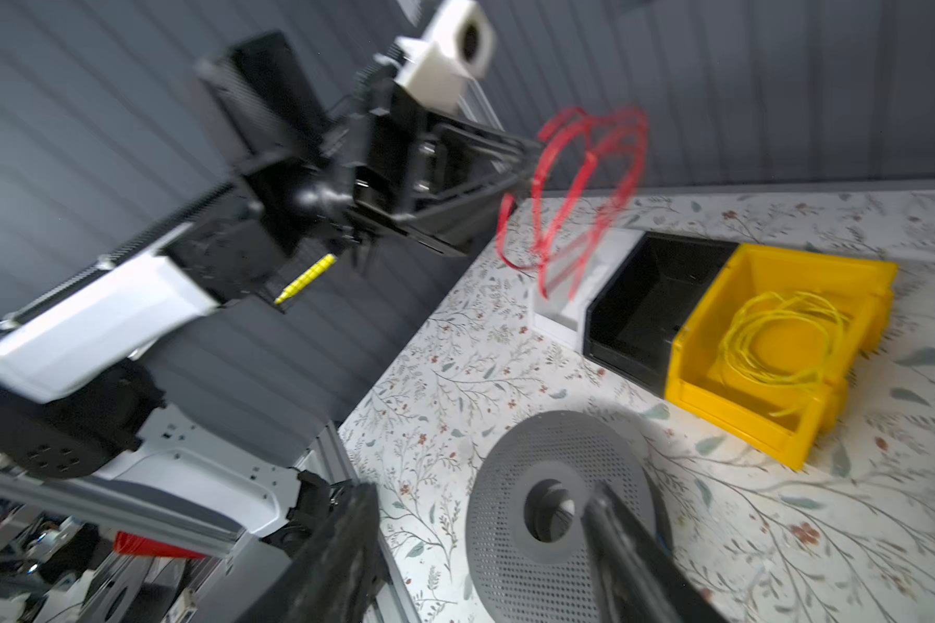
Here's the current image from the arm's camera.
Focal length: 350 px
Would the glossy yellow bin located at (696, 391) sit on the right once the photo is rotated through 180 degrees? -> no
With col = 1 - int(2 * x / width), which index would the glossy yellow bin located at (696, 391) get, column 0 or column 1? -> column 0
When laying out callouts, which side of the grey spool located at (543, 468), right or left, is nearer the gripper? -> left
